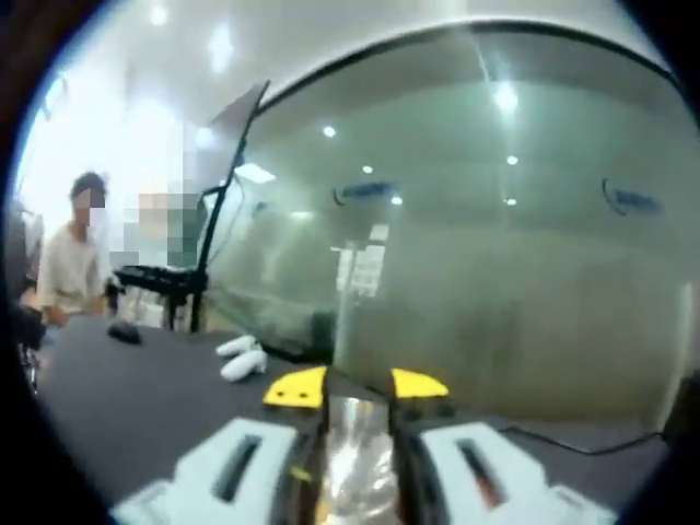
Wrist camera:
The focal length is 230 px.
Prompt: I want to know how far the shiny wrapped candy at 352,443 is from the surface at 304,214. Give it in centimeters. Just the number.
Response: 76.0

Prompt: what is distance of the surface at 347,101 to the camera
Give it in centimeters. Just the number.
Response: 84.5

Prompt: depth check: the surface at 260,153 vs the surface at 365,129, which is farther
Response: surface at 260,153

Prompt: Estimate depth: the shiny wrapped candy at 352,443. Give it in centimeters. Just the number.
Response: 18.8

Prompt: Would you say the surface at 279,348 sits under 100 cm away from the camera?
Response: yes

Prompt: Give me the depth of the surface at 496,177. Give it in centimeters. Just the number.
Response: 45.2

